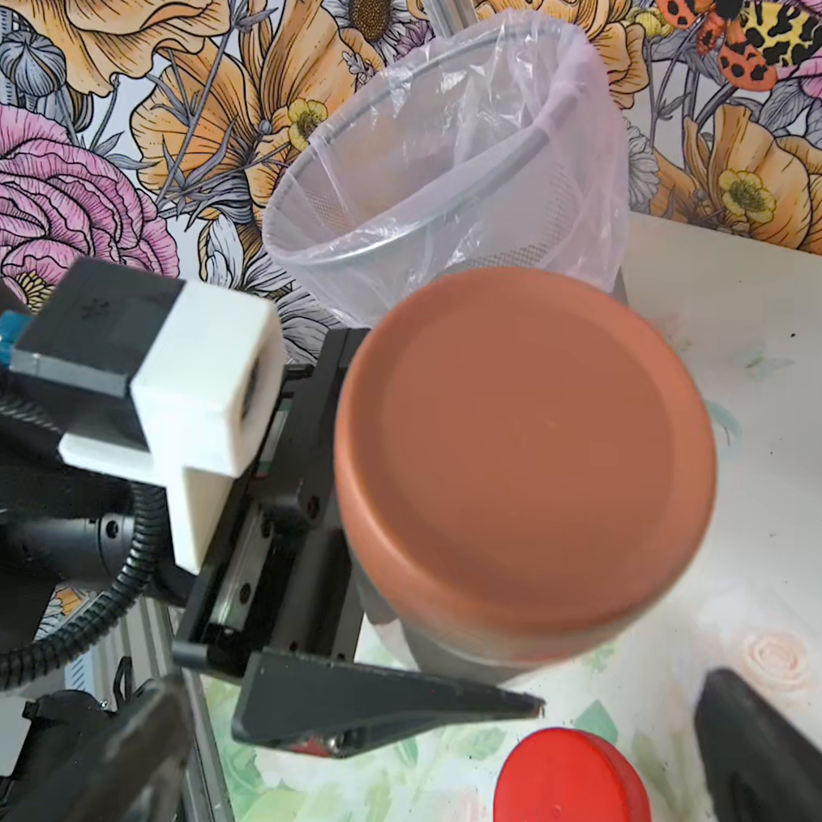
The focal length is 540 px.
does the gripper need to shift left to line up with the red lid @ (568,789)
No.

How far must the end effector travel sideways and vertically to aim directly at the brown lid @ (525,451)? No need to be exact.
14 millimeters right, 33 millimeters up.

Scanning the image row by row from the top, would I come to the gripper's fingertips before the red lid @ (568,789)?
Yes.

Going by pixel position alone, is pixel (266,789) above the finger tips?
No.

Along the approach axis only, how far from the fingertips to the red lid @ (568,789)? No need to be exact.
84 millimeters.

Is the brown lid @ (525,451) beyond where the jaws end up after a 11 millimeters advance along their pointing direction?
Yes.

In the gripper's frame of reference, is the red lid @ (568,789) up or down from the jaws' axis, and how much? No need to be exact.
179 millimeters down.

